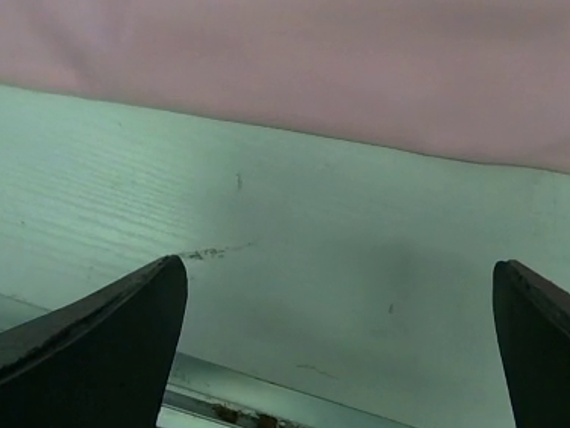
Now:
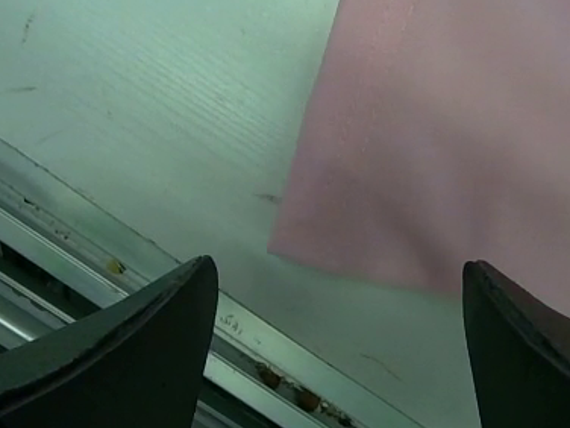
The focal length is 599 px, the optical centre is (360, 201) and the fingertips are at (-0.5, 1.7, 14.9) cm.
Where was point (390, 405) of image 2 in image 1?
[338, 406]
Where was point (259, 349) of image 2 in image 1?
[211, 391]
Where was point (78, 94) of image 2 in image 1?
out of view
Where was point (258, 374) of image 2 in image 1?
[216, 414]
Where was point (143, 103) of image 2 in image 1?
[50, 207]
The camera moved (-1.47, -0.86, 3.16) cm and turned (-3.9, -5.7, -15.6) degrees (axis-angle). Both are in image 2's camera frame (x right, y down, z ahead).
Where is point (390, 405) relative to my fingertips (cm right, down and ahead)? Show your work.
Same point in image 1: (338, 406)
Lens distortion: small
Corrected for the turn = (338, 406) rotated by (3.9, 5.7, 15.6) degrees = (349, 356)
Disparity in y = 356 - 405 = -49 px
Pixels from centre = 356 - 201 = 155 px
Depth = (focal length * move down - pixels from centre * move ahead) / disparity = (599 * (-0.86) - 155 * 3.16) / (-49) = (-515.14 - 489.8) / (-49) = -1004.94 / (-49) = 20.5 cm
Right of the camera = (x - centre x) * depth / focal length = (390 - 360) * 20.5 / 599 = 1.0 cm
Down from the camera = (y - centre y) * depth / focal length = (405 - 201) * 20.5 / 599 = 7.0 cm
Offset = (right, down, depth) - fingertips = (1.0, 7.0, 20.5) - (-0.5, 1.7, 14.9) = (1.5, 5.3, 5.6) cm
Between the fingers? no
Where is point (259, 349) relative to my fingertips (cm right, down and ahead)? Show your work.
Same point in image 1: (211, 391)
Lens distortion: small
Corrected for the turn = (211, 391) rotated by (3.9, 5.7, 15.6) degrees = (236, 307)
Disparity in y = 307 - 349 = -42 px
Pixels from centre = 307 - 201 = 106 px
Depth = (focal length * move down - pixels from centre * move ahead) / disparity = (599 * (-0.86) - 106 * 3.16) / (-42) = (-515.14 - 334.96) / (-42) = -850.1 / (-42) = 20.2 cm
Right of the camera = (x - centre x) * depth / focal length = (259 - 360) * 20.2 / 599 = -3.4 cm
Down from the camera = (y - centre y) * depth / focal length = (349 - 201) * 20.2 / 599 = 5.0 cm
Offset = (right, down, depth) - fingertips = (-3.4, 5.0, 20.2) - (-0.5, 1.7, 14.9) = (-2.9, 3.3, 5.3) cm
Between the fingers? no
